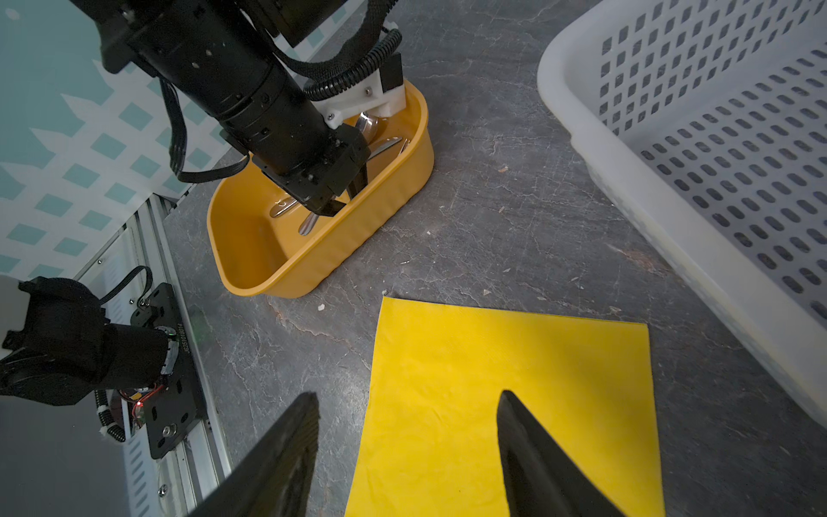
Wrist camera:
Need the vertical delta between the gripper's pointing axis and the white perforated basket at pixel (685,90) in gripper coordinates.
up 8.8 cm
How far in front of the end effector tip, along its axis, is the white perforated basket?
17.8 cm
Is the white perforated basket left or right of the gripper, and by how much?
right 21.1 cm
